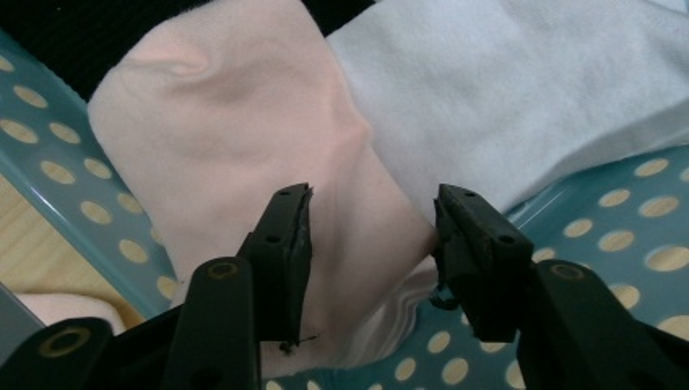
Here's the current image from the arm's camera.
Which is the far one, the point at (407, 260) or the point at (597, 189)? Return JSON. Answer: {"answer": "point at (597, 189)"}
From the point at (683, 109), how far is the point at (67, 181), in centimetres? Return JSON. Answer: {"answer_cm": 18.0}
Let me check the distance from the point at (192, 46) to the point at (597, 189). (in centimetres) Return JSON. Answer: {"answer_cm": 14.5}
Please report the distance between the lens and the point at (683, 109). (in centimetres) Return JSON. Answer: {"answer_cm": 10.3}
